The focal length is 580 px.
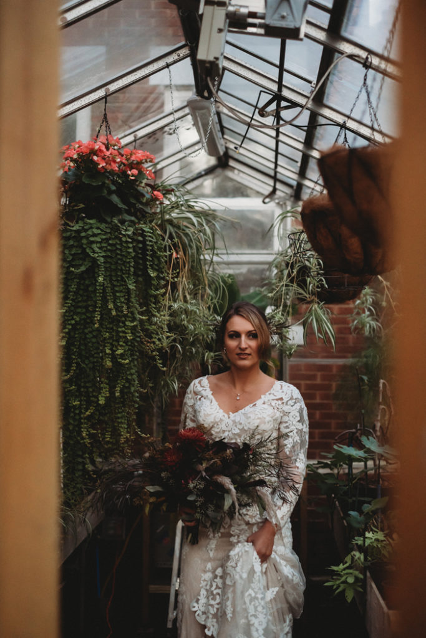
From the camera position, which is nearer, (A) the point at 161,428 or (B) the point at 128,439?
(B) the point at 128,439

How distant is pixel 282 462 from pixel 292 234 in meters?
1.23

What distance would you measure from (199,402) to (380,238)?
1377 millimetres

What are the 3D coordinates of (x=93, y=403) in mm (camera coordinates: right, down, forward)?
(-492, 347, 2404)

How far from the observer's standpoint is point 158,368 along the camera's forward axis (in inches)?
126

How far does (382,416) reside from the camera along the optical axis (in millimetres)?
3953

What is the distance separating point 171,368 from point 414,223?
2.42 m

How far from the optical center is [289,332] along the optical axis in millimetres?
3256

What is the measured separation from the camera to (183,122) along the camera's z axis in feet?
12.4

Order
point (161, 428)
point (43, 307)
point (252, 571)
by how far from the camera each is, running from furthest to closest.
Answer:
point (161, 428)
point (252, 571)
point (43, 307)

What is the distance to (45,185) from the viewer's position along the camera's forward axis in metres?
0.90

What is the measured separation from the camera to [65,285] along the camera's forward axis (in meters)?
2.38

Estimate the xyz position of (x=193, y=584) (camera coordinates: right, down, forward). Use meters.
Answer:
(-0.08, 1.07, 2.35)

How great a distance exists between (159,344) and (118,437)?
1.46ft

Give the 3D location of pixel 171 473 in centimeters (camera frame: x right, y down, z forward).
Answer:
(-15, 58, 219)

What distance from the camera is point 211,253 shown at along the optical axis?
3480 mm

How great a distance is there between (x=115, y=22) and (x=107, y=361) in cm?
152

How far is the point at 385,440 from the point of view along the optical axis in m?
3.66

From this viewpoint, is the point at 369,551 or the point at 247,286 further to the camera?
the point at 247,286

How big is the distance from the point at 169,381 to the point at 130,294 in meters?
0.86

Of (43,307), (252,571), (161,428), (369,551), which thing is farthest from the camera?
(161,428)

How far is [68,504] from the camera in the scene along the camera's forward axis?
2777mm

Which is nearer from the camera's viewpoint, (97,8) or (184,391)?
(97,8)
